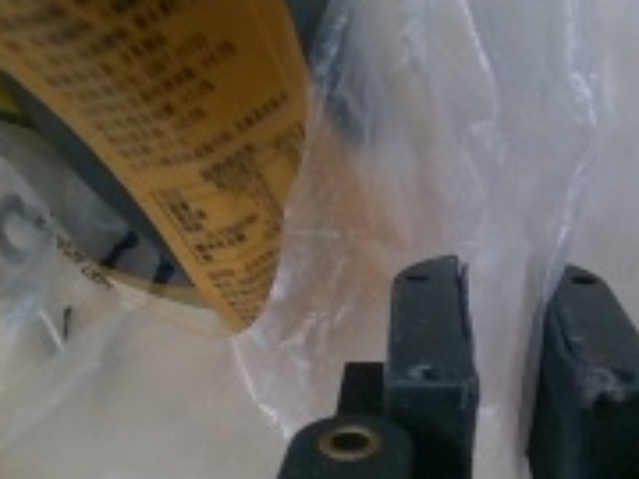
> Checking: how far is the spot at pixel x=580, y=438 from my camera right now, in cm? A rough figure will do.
7 centimeters
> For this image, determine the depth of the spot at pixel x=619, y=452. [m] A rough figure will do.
0.07 meters
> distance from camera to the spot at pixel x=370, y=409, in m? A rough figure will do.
0.08 meters
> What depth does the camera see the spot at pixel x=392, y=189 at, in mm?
125 millimeters
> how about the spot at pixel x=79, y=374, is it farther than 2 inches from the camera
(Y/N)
Y
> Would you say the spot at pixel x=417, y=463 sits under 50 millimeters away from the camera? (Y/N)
N
